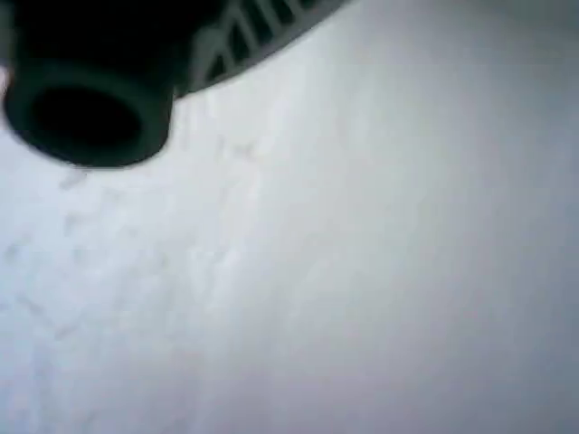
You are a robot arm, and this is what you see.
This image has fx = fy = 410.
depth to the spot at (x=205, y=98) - 8.5 in.
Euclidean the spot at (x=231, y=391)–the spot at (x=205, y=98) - 6.6 in.
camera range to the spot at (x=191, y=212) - 8.9 in.
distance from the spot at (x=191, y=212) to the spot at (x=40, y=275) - 3.5 in.
